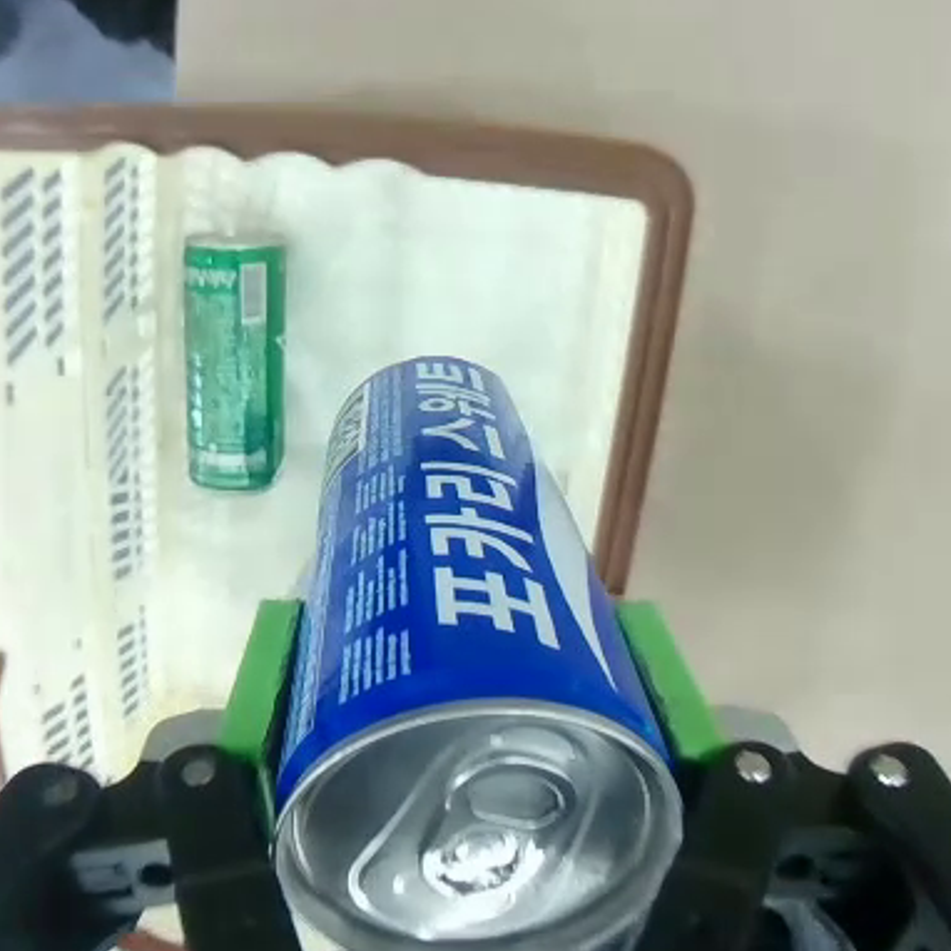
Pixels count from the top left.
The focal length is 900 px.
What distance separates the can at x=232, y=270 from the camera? 41.9 cm
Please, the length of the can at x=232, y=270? 12.6 cm
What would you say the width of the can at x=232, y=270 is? 4.7 cm
